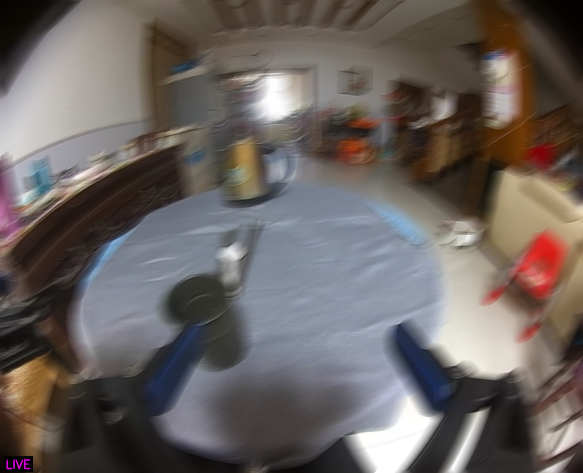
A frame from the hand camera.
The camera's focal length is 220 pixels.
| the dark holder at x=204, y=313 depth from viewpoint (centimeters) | 27.3 |
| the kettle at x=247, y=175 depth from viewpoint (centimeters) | 62.7 |
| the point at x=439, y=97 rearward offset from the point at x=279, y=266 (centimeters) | 311.7 |
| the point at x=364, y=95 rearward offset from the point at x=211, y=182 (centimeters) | 106.8 |
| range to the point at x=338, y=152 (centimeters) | 407.7 |
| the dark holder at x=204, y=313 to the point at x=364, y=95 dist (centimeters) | 516.0 |
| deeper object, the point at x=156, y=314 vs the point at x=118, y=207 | point at x=118, y=207 |
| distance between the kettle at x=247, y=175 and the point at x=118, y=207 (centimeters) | 45.2 |
